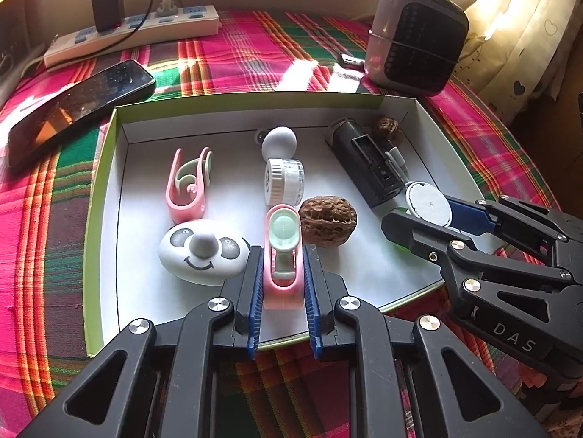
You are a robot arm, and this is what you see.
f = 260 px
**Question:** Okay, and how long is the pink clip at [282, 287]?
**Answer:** approximately 2 in

